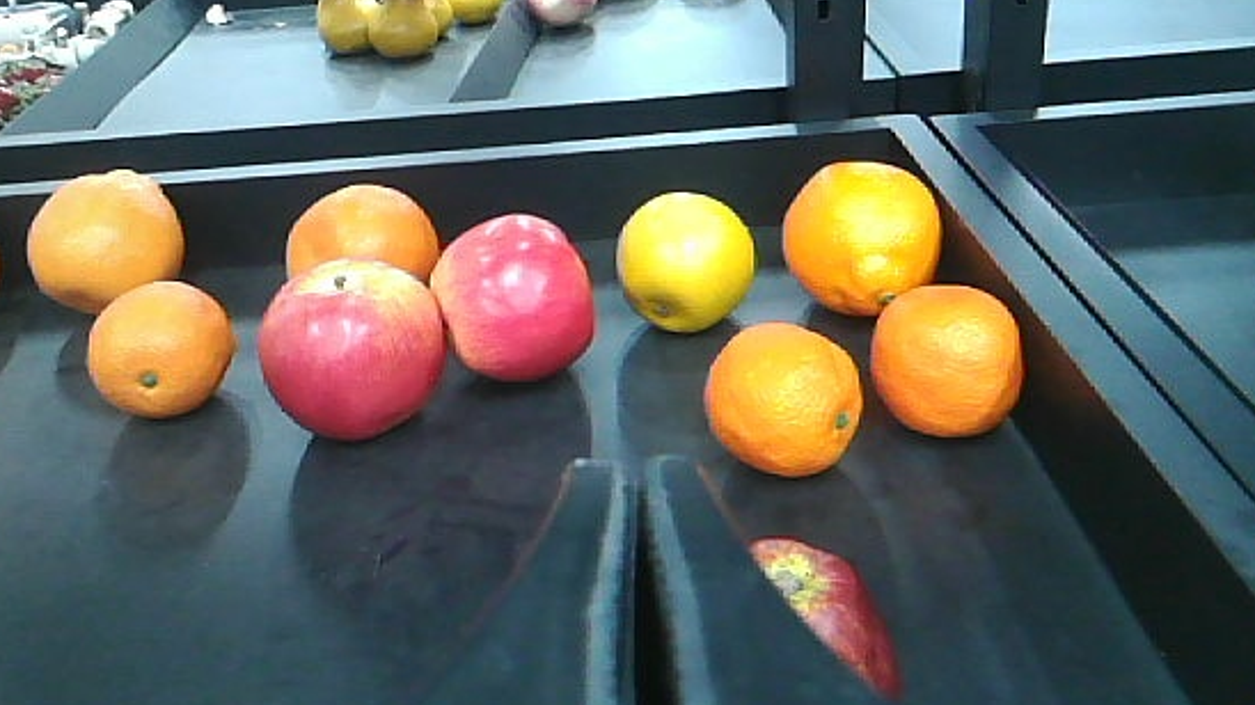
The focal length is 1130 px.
(1) Tap the lemon on its side nearest the apple. Does it scoot left or right as the camera sees it? Return JSON.
Solution: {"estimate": "right"}
(2) Which way should the wrist camera pan, left or right, to push the apple out of the image soonest? Return JSON.
Solution: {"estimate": "right"}
